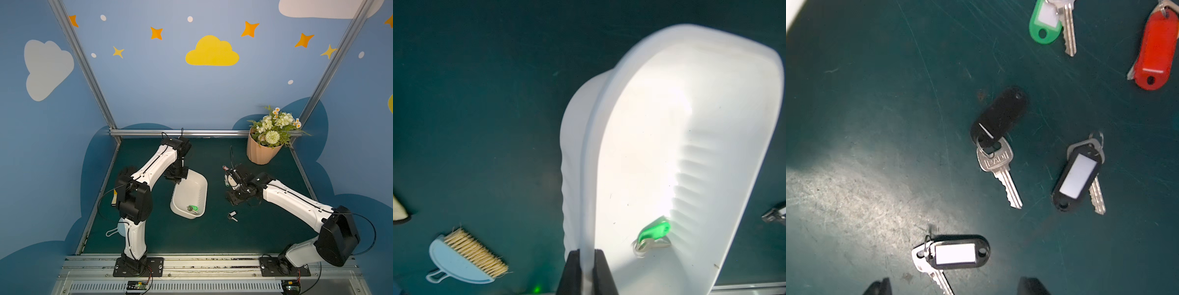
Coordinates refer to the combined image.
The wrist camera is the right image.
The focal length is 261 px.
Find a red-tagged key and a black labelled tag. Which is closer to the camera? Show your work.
Red-tagged key: pixel (1157, 47), depth ≈ 17.6 cm
Black labelled tag: pixel (955, 255), depth ≈ 20.0 cm
Compare the depths: 17.6 < 20.0
Closer: red-tagged key
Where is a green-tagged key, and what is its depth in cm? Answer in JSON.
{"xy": [1051, 10], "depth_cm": 18.1}
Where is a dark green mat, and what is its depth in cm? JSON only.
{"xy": [819, 193], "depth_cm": 20.2}
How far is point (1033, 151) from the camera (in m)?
0.193
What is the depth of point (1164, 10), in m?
0.177
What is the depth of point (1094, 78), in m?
0.186
